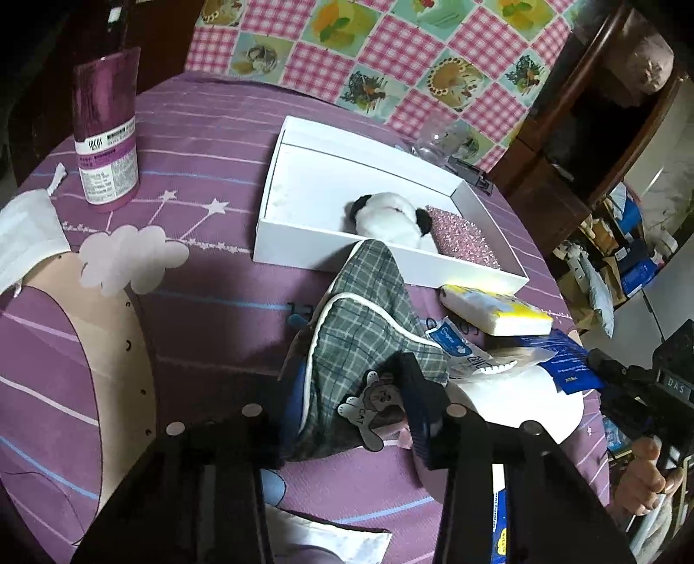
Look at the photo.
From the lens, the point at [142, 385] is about 3.9 inches away.
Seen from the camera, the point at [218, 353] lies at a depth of 5.1 inches.
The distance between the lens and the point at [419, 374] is 3.8 inches.
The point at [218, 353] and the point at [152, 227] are 4.5 inches apart.
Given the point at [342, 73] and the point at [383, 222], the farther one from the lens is the point at [342, 73].
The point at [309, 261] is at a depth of 7.0 inches.
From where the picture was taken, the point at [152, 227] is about 6.0 inches away.
